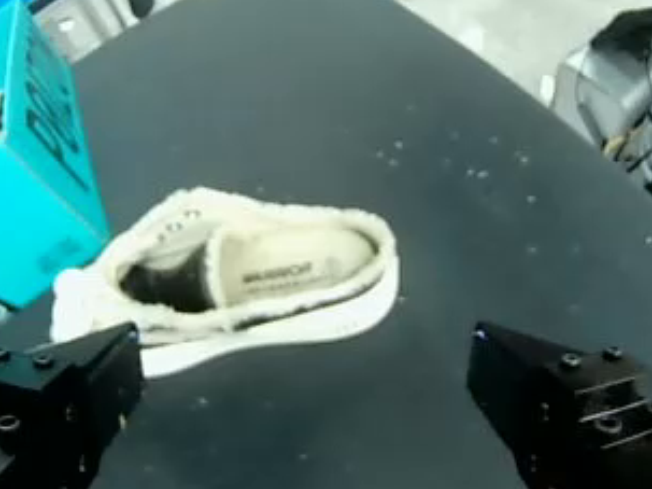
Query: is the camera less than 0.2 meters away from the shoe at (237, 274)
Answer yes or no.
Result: no
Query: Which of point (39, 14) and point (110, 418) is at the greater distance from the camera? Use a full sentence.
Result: Comparing point (39, 14) with point (110, 418), the object at greater depth is point (39, 14).
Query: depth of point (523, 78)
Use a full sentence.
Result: The scene depth at point (523, 78) is 1.334 meters.
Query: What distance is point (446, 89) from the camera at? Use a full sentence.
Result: Judging by eye, point (446, 89) is 0.400 meters from the camera.
